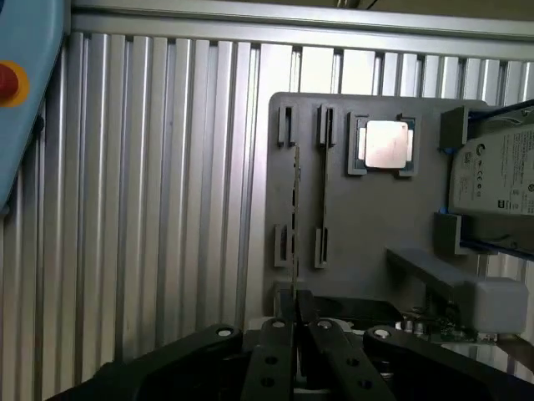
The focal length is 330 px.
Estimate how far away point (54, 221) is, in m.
0.317
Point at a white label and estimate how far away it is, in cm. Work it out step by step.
Location: (492, 181)
Edge pixels: (491, 134), (491, 212)
Span in pixels = 212 - 134 = 78 px
Real span ≈ 6.0 cm
Distance from the camera = focal length * real span / span in pixels = 330 * 6.0 / 78 = 25.4 cm
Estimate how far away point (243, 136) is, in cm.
31.5
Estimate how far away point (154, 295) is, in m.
0.320
